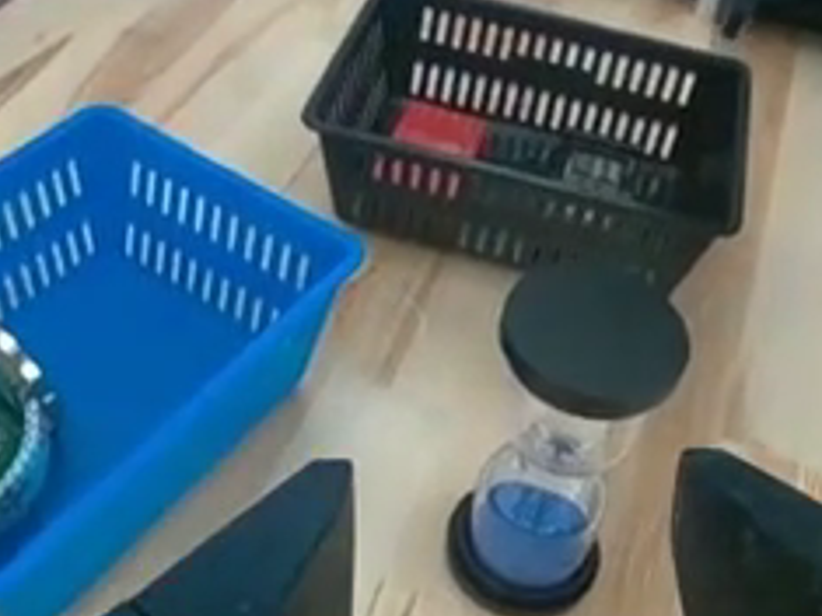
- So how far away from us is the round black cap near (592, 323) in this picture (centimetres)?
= 27.5
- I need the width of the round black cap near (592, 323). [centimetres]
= 4.6
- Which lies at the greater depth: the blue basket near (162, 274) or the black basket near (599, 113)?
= black basket
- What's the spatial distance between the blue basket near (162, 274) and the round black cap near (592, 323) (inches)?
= 7.1
